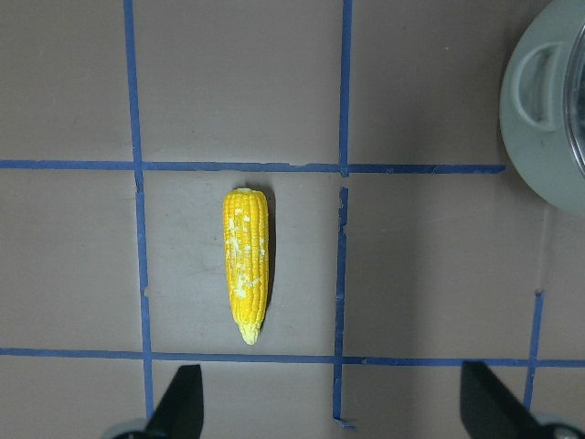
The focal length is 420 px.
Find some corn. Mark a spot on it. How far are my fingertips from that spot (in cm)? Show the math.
Where the fingertips would meet: pixel (327, 372), depth ≈ 16.0 cm
Corn: pixel (248, 265), depth ≈ 47.5 cm
Ahead = object depth - fingertip depth = 47.5 - 16.0 = 31.5 cm
Right of the fingertips ≈ -6.6 cm
Down from the fingertips ≈ -0.6 cm
Total distance = sqrt(ahead^2 + right^2 + down^2) = sqrt(31.5^2 + (-6.6)^2 + (-0.6)^2) = 32.2 cm
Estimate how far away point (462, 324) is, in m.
0.52
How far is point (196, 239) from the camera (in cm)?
51.0
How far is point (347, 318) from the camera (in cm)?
52.2
